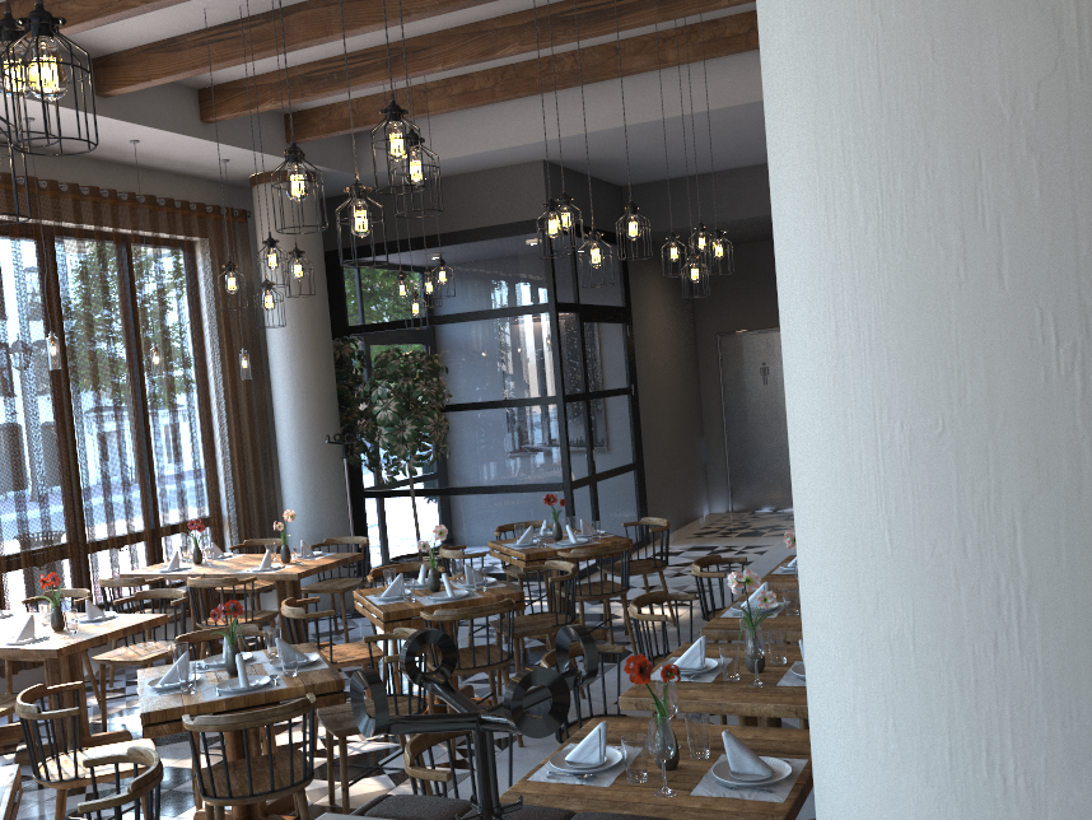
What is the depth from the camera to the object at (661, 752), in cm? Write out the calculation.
Edges: (656, 716), (662, 797)
True size across the line of sight ≈ 23.4 cm
Size in pixels = √((662 − 656)² + (797 − 716)²) = 81 px
Focal length ≈ 1130 px
Depth = focal length × true size / size in pixels = 1130 × 23.4 / 81 = 326.4 cm
